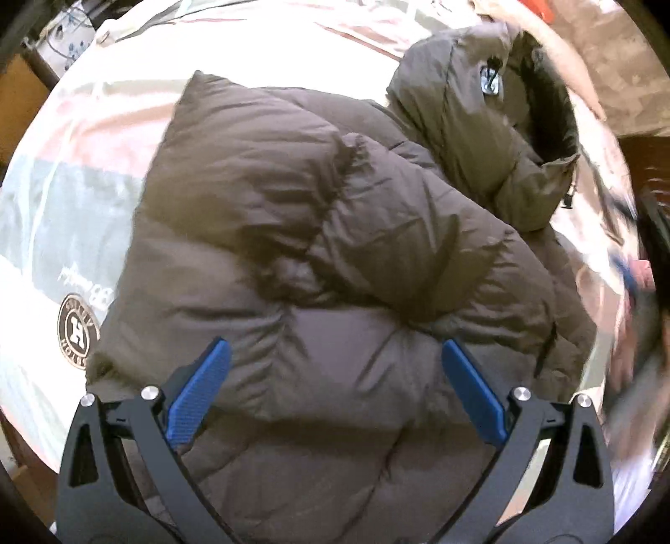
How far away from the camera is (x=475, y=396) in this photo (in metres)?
0.07

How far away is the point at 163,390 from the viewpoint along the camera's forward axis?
65 mm

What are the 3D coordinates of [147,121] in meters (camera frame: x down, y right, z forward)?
(-0.216, -0.276, 0.255)

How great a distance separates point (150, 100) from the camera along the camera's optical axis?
0.839 feet

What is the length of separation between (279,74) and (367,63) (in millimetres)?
154

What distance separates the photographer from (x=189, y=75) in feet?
0.88

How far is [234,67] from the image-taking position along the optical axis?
284 mm

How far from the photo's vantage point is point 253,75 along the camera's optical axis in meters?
0.29

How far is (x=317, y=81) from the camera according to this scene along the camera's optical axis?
1.017ft

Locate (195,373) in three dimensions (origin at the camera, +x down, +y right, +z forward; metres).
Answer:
(0.038, -0.050, 0.077)

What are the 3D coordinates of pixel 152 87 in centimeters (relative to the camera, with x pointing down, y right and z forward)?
(-29.2, -29.4, 25.5)

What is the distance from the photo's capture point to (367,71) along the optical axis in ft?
1.10

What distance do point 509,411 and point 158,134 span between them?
431 mm

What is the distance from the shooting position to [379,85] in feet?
1.11

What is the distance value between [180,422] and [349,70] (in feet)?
1.51
